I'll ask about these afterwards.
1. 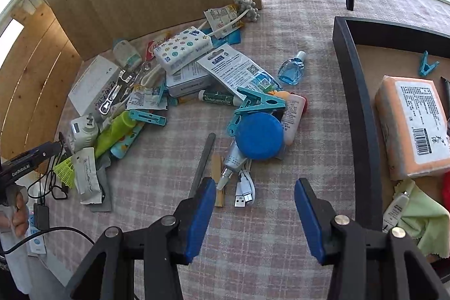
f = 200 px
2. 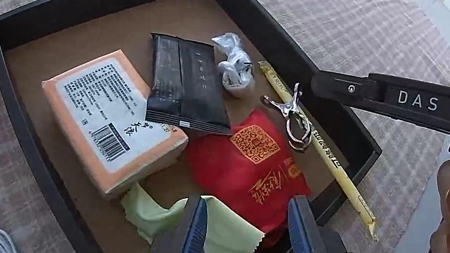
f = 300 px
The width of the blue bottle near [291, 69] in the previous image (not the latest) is 0.030 m.
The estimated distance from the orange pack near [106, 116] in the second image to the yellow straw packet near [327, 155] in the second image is 0.228 m.
